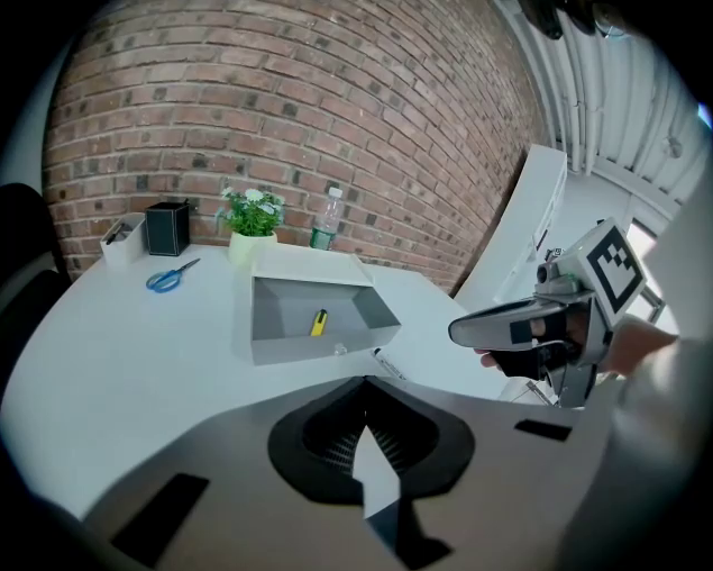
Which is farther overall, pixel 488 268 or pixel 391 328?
pixel 488 268

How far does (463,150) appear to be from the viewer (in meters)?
0.578

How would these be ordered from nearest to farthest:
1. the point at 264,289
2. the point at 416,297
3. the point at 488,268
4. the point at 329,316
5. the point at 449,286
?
the point at 264,289 → the point at 329,316 → the point at 416,297 → the point at 488,268 → the point at 449,286

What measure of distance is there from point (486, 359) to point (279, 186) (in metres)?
0.584

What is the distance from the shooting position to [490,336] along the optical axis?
0.399ft

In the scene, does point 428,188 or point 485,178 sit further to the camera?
point 485,178

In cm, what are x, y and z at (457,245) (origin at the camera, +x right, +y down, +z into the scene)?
(62.9, -25.2, 95.3)

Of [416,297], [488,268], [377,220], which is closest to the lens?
[416,297]

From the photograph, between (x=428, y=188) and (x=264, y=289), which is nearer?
(x=264, y=289)

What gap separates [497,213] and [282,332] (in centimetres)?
149.3

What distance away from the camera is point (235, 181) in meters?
0.361

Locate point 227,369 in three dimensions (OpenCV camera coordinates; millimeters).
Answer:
(-168, 108, 176)

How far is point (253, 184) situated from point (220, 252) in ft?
0.677

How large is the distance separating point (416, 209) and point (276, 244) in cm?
58.1

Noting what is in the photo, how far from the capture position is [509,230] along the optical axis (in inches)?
34.31

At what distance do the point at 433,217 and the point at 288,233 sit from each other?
2.140 feet

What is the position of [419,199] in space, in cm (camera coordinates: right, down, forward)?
(26.4, -36.5, 65.0)

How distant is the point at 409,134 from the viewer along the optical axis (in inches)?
18.46

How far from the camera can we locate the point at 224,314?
0.809 ft

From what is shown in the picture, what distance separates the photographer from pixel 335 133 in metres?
0.395

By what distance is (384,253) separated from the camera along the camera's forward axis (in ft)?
2.422

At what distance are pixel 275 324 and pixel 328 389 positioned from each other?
211 mm

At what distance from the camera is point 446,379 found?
11.21 inches
